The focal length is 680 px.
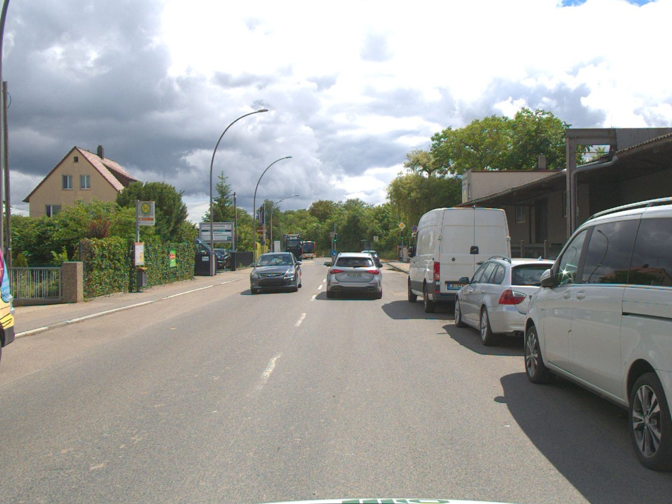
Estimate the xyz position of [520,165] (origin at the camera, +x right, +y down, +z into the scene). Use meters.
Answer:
(18.87, -8.46, 68.69)

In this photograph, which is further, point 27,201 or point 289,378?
point 27,201

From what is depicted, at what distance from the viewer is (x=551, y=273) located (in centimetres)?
732

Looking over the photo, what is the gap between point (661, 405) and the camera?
480 centimetres

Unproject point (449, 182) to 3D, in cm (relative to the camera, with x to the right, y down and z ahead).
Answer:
(1293, -758, 7686)

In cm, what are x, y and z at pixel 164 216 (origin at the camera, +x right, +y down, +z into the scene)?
(-801, -158, 3196)

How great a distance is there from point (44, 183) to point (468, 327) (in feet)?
205

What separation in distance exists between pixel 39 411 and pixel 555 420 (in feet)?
16.1

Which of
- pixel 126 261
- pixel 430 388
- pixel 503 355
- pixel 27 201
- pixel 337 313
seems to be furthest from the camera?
pixel 27 201

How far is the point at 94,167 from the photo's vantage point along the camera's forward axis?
6725 centimetres

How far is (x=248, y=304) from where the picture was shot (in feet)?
63.0

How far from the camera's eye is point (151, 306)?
804 inches

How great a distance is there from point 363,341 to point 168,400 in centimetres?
489

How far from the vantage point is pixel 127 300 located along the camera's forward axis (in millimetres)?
22793

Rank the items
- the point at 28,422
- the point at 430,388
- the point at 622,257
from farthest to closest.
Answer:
the point at 430,388 > the point at 28,422 > the point at 622,257

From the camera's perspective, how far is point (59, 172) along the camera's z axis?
67.2m

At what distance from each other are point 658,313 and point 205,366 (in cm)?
592

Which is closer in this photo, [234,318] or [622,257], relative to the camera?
[622,257]

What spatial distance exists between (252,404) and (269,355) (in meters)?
2.99

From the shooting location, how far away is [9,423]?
628 centimetres

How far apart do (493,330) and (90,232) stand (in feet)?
60.8

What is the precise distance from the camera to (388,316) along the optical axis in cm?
1577

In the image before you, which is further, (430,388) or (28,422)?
(430,388)
